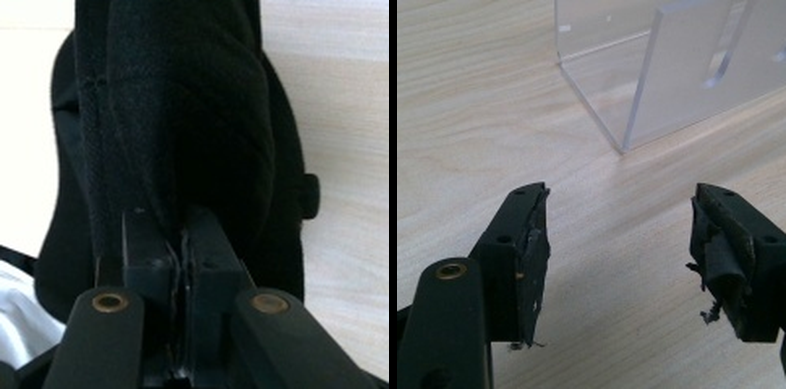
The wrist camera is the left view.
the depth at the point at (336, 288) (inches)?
11.6in.
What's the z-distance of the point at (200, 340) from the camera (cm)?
8.1cm.
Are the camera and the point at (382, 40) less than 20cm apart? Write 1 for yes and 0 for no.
0
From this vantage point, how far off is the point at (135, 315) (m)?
0.069m.
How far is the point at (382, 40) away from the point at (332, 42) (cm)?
2.5cm.
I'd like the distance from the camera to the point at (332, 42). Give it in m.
0.270m.
